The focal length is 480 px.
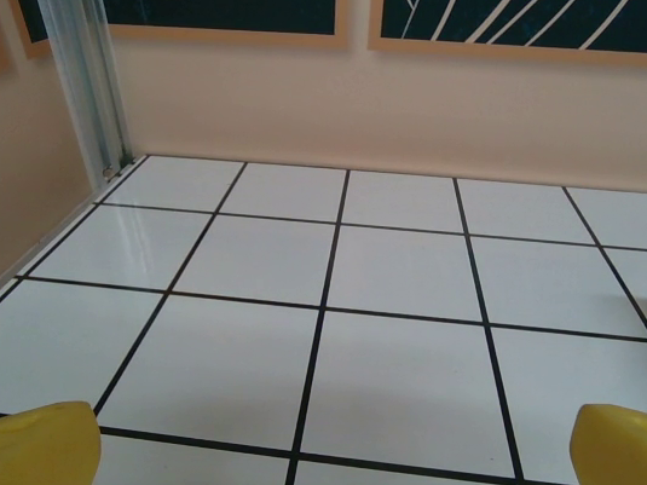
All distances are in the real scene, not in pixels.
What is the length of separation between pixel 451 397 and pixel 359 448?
0.057 m

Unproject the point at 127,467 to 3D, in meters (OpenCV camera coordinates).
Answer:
(-0.086, 0.098, 0.206)

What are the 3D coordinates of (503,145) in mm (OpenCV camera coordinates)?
(176, -94, 466)

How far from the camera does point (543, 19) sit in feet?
1.336

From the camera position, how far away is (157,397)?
0.238m

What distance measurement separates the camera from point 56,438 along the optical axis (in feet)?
0.265

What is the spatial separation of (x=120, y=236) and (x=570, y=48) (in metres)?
0.406

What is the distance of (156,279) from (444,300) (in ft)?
0.617

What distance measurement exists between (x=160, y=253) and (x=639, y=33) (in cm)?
43.0

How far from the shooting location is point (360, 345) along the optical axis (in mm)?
270

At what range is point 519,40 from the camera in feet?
1.371

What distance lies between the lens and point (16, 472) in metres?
0.071

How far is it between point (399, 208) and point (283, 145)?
15.8 centimetres

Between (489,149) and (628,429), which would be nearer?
(628,429)

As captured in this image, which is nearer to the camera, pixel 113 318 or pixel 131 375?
pixel 131 375

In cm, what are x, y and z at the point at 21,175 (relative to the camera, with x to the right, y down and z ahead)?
(-24.7, -5.4, 39.2)

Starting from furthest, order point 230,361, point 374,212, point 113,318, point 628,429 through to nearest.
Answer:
point 374,212 → point 113,318 → point 230,361 → point 628,429

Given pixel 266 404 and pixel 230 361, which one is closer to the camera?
pixel 266 404

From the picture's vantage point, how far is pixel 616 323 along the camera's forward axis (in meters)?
0.289

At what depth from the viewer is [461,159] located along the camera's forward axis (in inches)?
18.83

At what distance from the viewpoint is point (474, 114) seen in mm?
454

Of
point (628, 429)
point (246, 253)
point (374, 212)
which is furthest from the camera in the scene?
point (374, 212)

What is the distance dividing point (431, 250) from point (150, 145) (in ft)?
1.081
